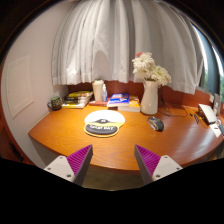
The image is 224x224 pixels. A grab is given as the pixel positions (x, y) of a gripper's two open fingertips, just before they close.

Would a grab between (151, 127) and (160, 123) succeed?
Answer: Yes

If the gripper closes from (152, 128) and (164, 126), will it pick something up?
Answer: Yes

